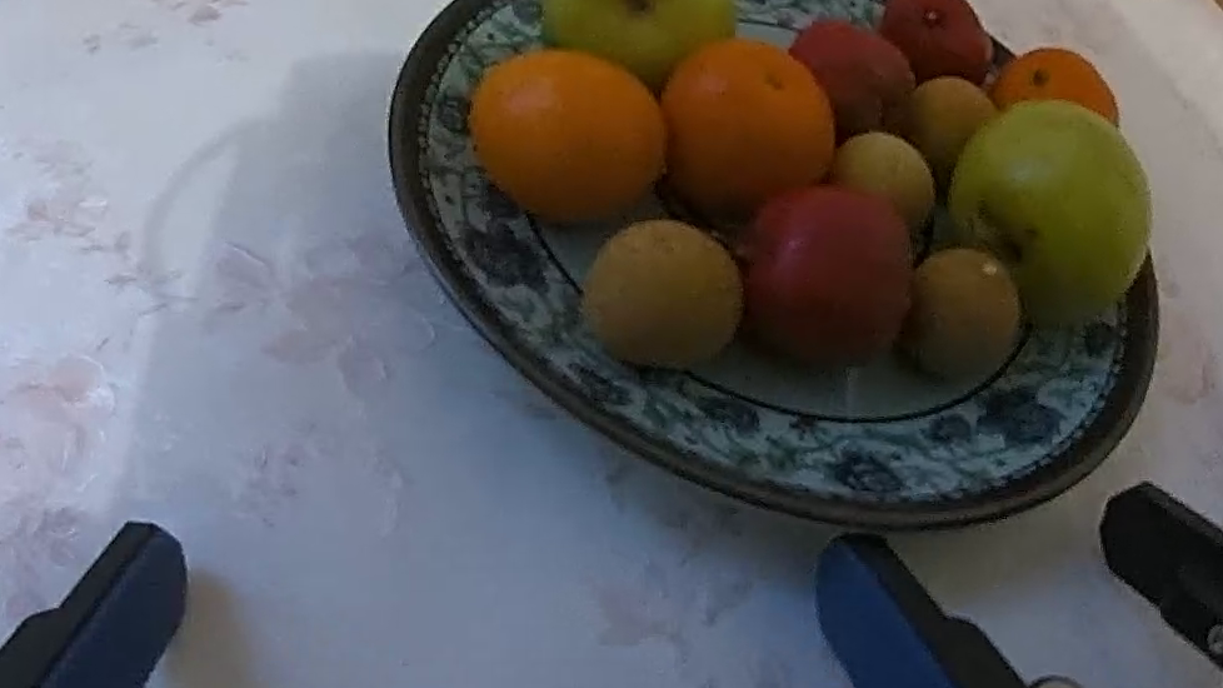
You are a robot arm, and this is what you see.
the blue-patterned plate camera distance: 11 cm
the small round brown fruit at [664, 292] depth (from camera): 11 cm
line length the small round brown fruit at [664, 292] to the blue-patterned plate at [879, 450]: 5 cm
